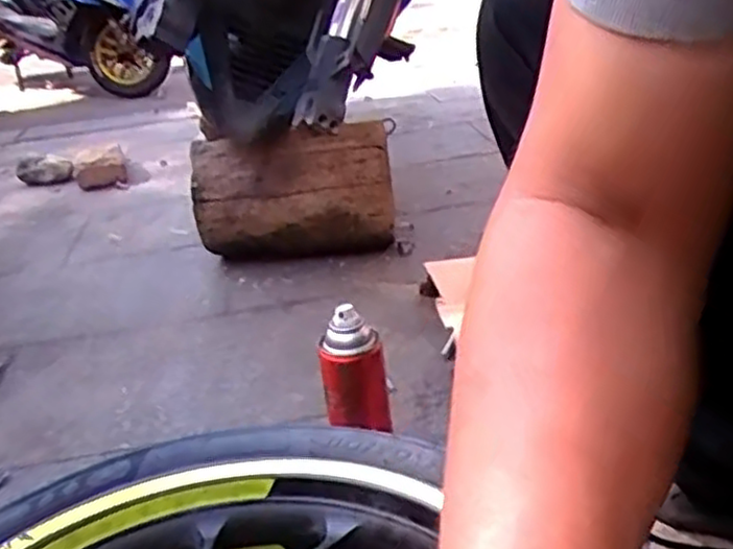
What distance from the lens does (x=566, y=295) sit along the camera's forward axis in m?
0.300

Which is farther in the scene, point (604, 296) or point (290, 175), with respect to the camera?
point (290, 175)

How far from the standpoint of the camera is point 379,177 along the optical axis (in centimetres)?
123.6

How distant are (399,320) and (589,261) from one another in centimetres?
81.2

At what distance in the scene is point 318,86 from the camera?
0.912 m

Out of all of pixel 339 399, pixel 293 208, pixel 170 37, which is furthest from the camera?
pixel 293 208

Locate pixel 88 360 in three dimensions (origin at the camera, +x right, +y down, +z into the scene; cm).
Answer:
(-38.8, 12.0, 108.4)

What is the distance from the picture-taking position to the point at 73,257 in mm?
1470

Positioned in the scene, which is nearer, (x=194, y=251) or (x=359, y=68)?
(x=359, y=68)

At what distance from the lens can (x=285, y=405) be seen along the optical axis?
90.8 centimetres

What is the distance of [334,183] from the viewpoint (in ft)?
4.071

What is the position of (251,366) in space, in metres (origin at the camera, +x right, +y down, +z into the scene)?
(-0.149, 0.119, 1.002)

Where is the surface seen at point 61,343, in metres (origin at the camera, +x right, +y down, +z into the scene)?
(-0.446, 0.101, 1.135)

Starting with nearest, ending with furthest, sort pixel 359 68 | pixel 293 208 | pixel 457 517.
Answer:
pixel 457 517 → pixel 359 68 → pixel 293 208

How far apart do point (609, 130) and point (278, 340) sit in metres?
0.803

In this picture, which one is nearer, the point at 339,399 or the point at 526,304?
the point at 526,304

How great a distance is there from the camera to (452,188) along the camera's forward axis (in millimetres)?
1596

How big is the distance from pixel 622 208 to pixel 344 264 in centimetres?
96.9

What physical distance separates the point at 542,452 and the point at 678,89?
0.145 meters

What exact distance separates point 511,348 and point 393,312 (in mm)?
818

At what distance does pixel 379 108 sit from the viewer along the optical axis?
97.01 inches

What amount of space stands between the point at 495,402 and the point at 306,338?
771 mm

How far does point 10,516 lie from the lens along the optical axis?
0.574 meters
